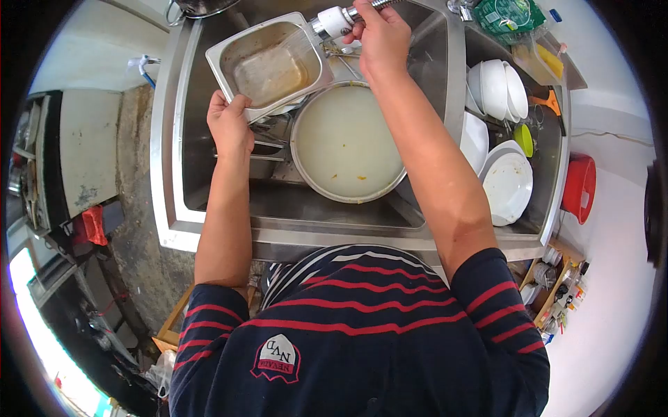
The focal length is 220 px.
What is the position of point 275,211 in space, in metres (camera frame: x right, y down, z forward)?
(-0.186, -0.005, 0.644)

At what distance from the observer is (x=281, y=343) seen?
17.7 centimetres

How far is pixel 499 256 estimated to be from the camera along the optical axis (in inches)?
8.42

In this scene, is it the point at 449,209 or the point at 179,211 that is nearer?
the point at 449,209

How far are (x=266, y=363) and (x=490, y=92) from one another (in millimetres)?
651

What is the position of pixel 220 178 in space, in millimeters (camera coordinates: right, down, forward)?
(-172, -52, 285)

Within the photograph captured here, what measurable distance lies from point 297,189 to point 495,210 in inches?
24.30

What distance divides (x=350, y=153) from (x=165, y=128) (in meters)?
0.40

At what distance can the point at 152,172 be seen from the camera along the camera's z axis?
1.008ft

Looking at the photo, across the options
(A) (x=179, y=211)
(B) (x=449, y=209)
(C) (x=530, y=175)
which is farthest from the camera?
(C) (x=530, y=175)

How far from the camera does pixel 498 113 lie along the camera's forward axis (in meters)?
0.39

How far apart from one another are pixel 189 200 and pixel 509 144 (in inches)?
31.67

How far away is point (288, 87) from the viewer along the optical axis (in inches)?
14.48

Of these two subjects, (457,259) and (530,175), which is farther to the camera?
(530,175)

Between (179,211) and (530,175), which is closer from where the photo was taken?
(179,211)

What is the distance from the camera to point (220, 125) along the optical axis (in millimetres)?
263

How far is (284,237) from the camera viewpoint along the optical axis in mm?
840

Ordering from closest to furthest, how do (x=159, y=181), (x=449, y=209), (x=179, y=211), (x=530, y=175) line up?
(x=449, y=209) → (x=159, y=181) → (x=179, y=211) → (x=530, y=175)

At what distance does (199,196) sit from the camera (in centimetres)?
36.7

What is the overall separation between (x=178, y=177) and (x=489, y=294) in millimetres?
533

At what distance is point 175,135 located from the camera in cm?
30.5

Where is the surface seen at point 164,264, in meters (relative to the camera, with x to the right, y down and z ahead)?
(-1.518, 0.451, 1.410)

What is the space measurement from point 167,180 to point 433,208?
46.8 cm
